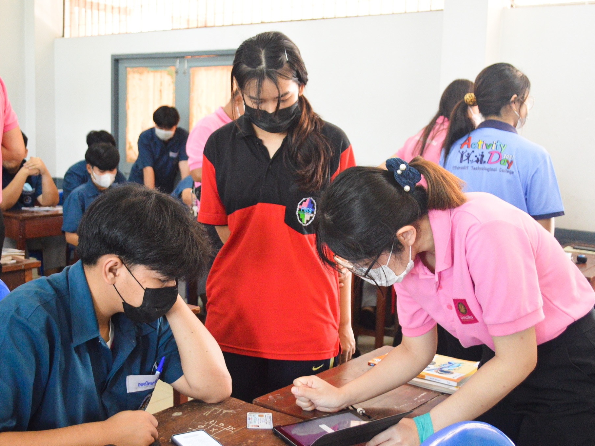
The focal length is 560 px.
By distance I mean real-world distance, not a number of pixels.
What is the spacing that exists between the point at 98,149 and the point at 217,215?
2.60 m

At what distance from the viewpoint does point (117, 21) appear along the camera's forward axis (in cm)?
590

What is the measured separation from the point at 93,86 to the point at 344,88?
303 centimetres

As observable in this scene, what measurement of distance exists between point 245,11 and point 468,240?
452 centimetres

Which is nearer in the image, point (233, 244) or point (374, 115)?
point (233, 244)

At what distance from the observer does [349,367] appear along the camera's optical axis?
1569 mm

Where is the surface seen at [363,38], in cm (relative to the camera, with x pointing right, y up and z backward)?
(52, 145, -441)

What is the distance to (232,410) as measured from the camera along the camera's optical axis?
1.28 meters

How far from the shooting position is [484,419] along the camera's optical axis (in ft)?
4.35

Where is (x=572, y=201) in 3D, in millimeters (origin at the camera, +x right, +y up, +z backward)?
(1842, 145, -3773)

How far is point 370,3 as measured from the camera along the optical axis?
4476 millimetres

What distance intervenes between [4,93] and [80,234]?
5.79ft

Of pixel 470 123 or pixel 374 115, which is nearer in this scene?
pixel 470 123

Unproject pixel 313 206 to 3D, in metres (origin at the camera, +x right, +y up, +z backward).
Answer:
(0.04, 0.04, -1.54)

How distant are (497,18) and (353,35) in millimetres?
1132

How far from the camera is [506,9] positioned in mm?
3823

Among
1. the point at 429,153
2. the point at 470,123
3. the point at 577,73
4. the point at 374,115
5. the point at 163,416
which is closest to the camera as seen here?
the point at 163,416

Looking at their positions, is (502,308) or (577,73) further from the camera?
(577,73)

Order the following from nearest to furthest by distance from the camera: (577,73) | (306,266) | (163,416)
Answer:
1. (163,416)
2. (306,266)
3. (577,73)

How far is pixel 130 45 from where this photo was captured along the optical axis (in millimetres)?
5714

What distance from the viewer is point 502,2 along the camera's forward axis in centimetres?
378

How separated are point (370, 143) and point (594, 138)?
5.16 feet

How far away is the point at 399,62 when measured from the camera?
4.26m
